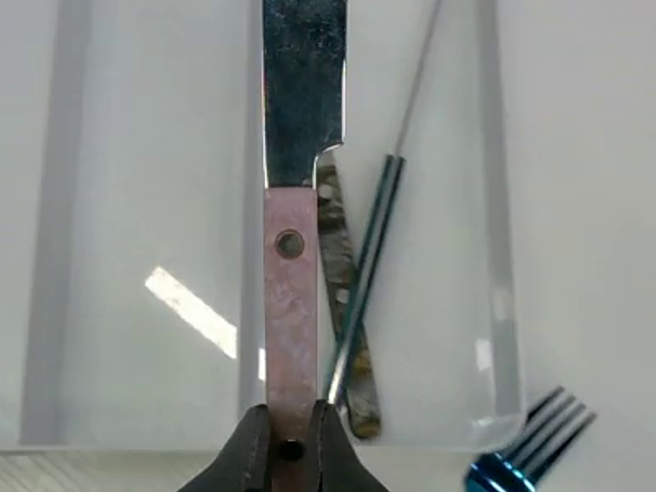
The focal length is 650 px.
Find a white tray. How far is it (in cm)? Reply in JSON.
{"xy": [26, 123], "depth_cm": 28.9}
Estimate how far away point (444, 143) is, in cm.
28.3
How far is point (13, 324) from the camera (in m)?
0.270
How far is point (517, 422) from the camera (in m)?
0.258
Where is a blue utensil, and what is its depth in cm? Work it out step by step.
Location: (503, 478)
Endpoints: (493, 451), (534, 487)
Apparent span = sqrt((534 - 493)**2 + (487 - 451)**2) = 55 px
Physical span ~ 2.1 cm
Distance from the camera = focal length * physical span / apparent span = 650 * 2.1 / 55 = 24.8 cm
